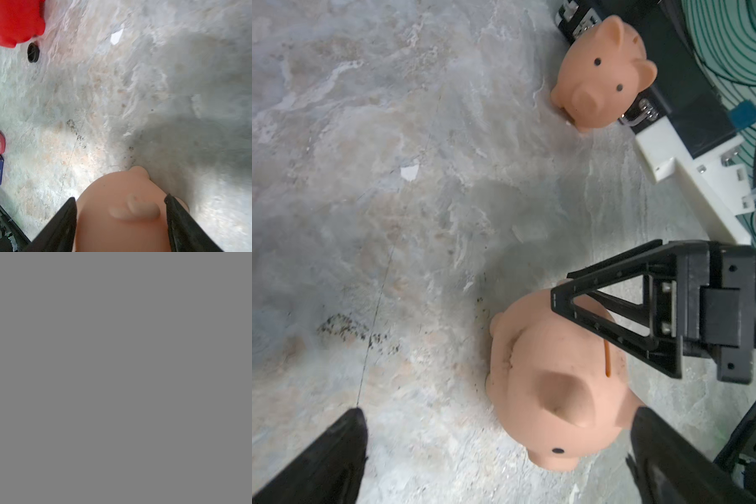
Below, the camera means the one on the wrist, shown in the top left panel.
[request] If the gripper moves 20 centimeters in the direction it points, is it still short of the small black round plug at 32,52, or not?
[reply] Yes.
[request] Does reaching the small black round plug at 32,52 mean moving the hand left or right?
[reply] Left.
